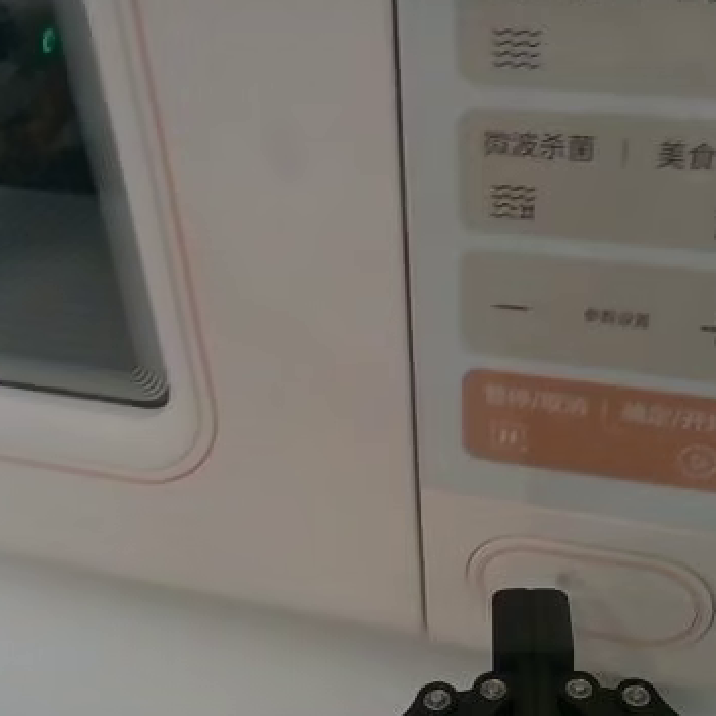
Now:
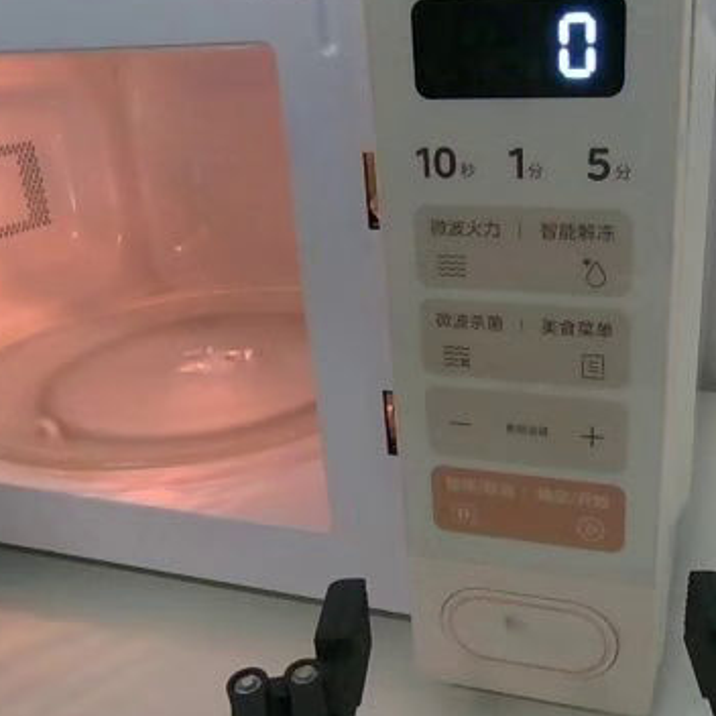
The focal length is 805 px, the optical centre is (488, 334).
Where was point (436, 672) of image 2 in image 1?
[454, 635]
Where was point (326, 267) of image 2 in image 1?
[302, 53]
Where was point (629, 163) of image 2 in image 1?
out of view
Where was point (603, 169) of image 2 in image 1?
out of view
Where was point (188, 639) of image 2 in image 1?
[118, 583]
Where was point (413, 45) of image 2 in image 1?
out of view
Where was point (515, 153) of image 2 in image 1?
out of view
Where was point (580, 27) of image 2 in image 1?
out of view
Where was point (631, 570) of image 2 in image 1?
out of view
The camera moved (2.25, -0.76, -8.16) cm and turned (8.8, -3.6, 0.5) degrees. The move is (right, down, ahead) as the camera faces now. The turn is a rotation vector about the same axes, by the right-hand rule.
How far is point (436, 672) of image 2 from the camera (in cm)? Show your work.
Same point in image 1: (454, 635)
Lens distortion: small
Without the rotation = (454, 635) rotated by (-8.8, 3.6, -0.5) degrees = (507, 786)
Shift in y = 786 - 672 = 114 px
Pixels from centre = 786 - 334 = 452 px
Depth = (focal length * move down - pixels from centre * move ahead) / shift = (805 * (-0.76) - 452 * (-8.16)) / 114 = (-611.8 - (-3688.32)) / 114 = 3076.52 / 114 = 27.0 cm
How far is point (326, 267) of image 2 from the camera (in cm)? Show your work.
Same point in image 1: (302, 53)
Lens distortion: small
Without the rotation = (302, 53) rotated by (-8.8, 3.6, -0.5) degrees = (359, 189)
Shift in y = 189 - 267 = -78 px
Pixels from centre = 189 - 334 = -145 px
Depth = (focal length * move down - pixels from centre * move ahead) / shift = (805 * (-0.76) - (-145) * (-8.16)) / (-78) = (-611.8 - 1183.2) / (-78) = -1795 / (-78) = 23.0 cm
